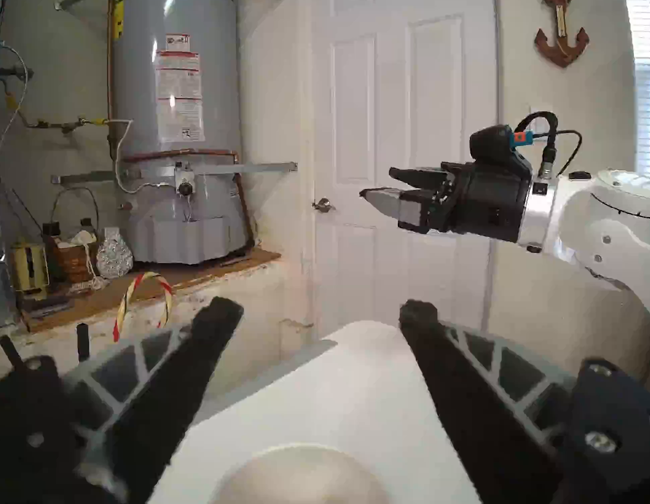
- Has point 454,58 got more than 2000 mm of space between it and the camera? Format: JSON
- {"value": false}
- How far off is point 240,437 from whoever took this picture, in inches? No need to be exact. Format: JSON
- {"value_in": 14}
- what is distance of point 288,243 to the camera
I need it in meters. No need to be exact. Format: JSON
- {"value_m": 1.70}
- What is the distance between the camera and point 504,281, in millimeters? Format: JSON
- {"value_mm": 1136}
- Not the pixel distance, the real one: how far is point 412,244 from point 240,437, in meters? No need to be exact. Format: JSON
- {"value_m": 1.11}
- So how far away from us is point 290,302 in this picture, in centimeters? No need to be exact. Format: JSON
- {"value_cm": 177}
